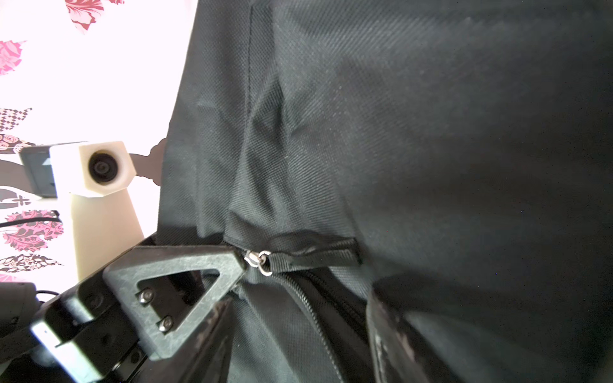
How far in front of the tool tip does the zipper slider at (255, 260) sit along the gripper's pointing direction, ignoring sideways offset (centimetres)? 3 centimeters
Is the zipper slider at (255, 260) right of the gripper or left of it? left
